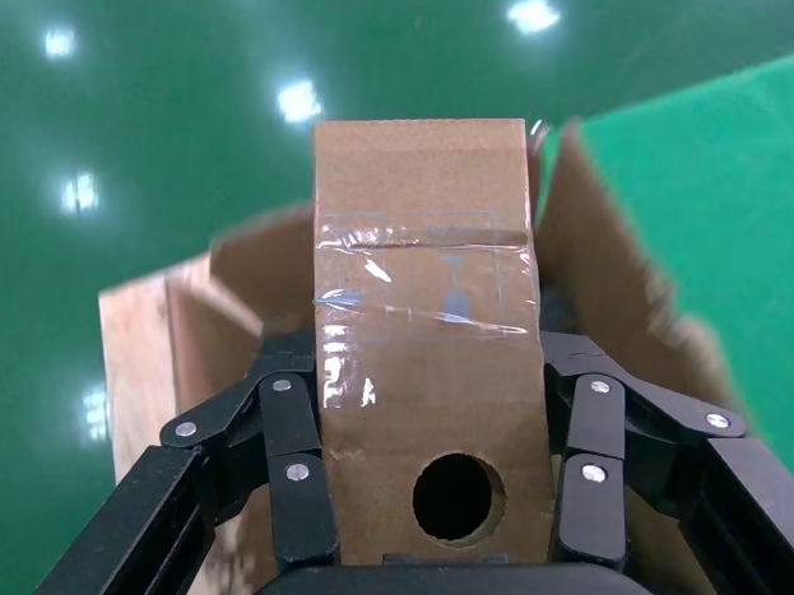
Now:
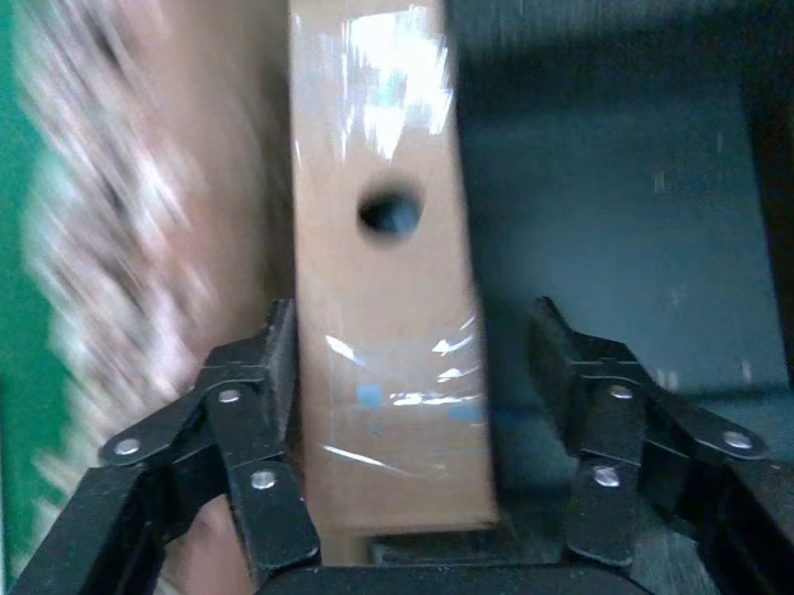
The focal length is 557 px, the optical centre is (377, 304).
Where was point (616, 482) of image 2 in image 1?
on the gripper
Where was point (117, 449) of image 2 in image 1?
on the gripper
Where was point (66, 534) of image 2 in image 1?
on the gripper
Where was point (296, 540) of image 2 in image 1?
on the gripper
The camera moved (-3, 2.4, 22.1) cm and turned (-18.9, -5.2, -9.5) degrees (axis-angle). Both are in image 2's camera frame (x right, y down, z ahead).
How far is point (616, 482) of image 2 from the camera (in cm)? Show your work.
Match in image 1: it moves with the camera, so can't triangulate
Depth by eye ≈ 9.3 cm
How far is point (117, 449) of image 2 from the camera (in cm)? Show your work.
Match in image 1: it moves with the camera, so can't triangulate
Depth by eye ≈ 10.4 cm
